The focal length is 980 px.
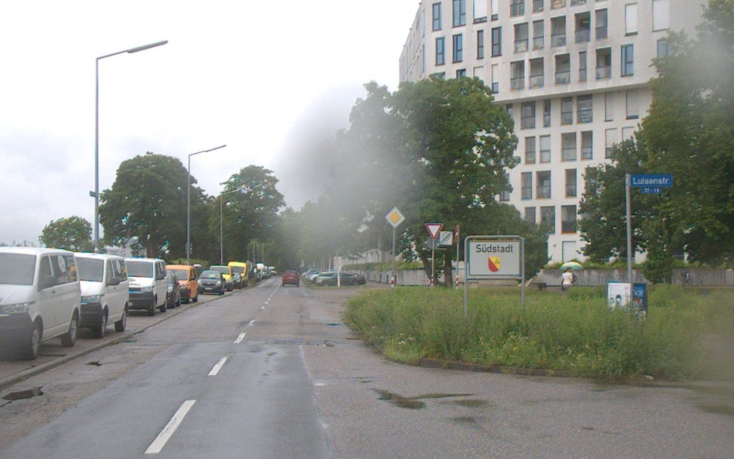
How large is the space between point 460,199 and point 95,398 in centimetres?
4571

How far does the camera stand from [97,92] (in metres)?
32.6

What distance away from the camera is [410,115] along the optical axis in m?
56.3

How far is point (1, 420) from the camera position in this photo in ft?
34.6

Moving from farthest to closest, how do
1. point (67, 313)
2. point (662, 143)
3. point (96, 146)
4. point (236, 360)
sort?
point (662, 143)
point (96, 146)
point (67, 313)
point (236, 360)

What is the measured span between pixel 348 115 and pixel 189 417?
4659cm

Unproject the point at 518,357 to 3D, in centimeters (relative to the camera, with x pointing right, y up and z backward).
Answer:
(237, -192, -1548)

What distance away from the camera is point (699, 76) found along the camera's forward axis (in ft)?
177

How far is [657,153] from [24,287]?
45.0 m

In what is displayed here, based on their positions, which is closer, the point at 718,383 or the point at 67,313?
the point at 718,383

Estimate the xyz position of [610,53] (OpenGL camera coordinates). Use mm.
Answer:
(19415, 13317, -79938)

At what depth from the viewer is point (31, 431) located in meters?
9.53

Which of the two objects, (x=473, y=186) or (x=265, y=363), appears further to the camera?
(x=473, y=186)

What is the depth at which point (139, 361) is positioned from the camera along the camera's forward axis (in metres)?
17.4

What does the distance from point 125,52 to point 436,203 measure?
2495 cm

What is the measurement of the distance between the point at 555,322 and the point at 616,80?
67.7 meters

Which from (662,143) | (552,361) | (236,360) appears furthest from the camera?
(662,143)

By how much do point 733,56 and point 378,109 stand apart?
2022 cm

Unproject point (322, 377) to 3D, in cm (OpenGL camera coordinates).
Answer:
(-65, -205, -1425)

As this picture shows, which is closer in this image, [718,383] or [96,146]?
[718,383]

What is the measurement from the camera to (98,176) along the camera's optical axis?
32.3m

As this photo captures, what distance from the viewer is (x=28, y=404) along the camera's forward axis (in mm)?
12041

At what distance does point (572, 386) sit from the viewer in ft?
43.2
